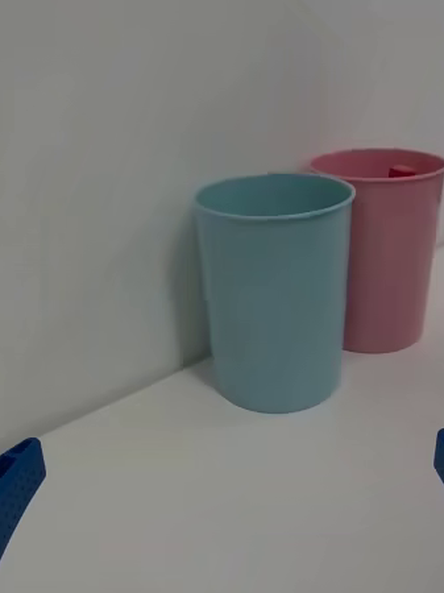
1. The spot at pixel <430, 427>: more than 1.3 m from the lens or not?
no
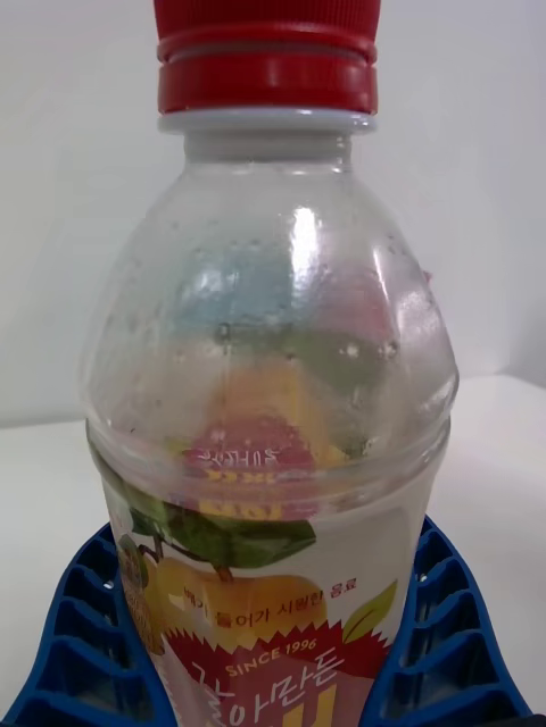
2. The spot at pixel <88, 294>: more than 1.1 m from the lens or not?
no
